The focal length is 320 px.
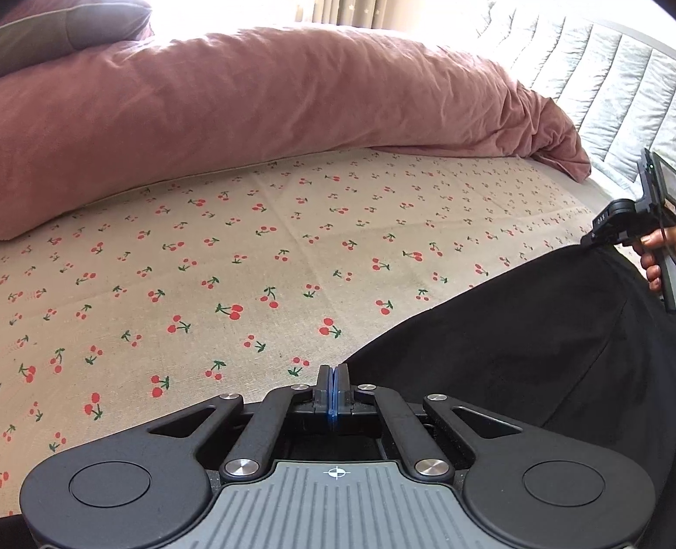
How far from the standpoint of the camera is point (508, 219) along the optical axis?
1.207 feet

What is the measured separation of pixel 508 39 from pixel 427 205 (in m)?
1.372

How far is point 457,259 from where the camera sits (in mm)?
278

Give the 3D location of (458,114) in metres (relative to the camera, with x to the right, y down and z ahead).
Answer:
(0.200, -0.270, 0.468)

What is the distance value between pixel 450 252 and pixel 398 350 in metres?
0.142

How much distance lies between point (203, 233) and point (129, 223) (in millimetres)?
83

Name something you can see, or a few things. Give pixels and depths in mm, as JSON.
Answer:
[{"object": "black pants", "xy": [533, 341], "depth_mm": 201}]

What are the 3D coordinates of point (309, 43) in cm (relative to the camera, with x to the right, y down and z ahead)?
(-3.4, -27.0, 30.7)

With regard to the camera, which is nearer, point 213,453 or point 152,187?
point 213,453

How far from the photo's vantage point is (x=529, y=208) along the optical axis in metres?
0.416

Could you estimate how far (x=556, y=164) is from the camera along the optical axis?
2.112ft

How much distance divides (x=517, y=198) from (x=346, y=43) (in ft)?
1.093

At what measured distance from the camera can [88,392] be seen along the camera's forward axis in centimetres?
13.7

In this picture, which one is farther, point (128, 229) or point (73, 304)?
point (128, 229)

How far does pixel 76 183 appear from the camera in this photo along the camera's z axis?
0.738ft

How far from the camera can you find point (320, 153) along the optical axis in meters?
0.416

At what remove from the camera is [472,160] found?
531 millimetres
